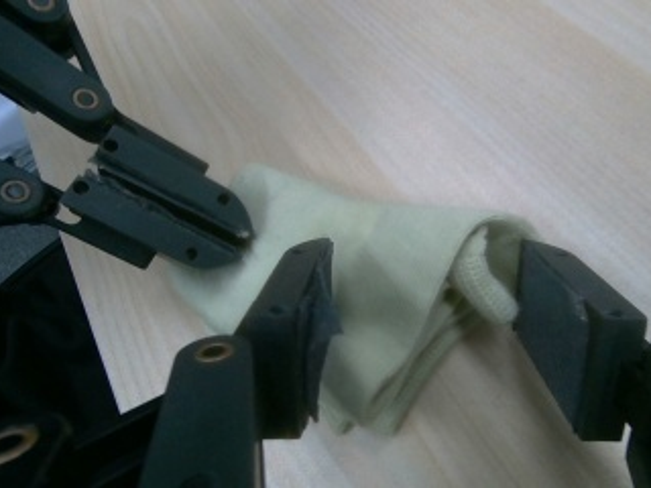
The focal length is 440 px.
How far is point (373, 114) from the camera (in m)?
0.154
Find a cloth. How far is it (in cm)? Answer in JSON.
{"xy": [381, 253], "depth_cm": 9.8}
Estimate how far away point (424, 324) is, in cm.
9.3
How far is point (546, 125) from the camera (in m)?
0.136
